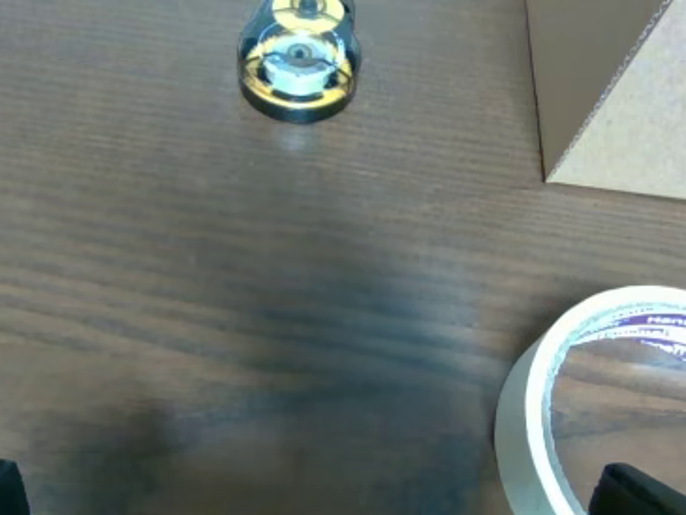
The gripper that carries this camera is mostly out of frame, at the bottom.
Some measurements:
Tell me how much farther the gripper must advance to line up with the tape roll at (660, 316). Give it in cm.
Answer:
8.8cm.
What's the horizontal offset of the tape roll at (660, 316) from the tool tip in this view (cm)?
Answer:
10.8cm right.
